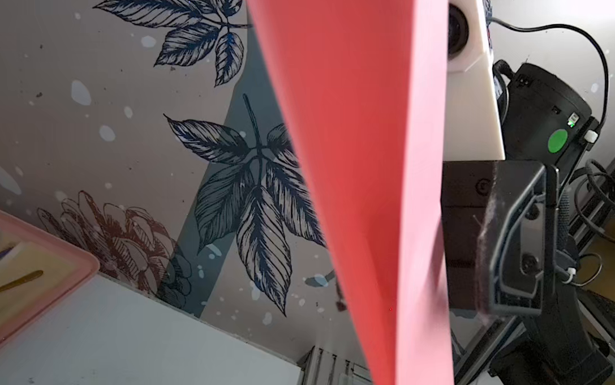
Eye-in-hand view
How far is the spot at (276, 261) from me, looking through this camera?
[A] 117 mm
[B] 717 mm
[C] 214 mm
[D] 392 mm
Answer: B
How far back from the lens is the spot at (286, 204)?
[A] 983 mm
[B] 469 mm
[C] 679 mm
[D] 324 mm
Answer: C
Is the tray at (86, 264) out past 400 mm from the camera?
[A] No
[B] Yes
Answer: B
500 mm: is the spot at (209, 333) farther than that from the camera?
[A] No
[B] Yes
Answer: B
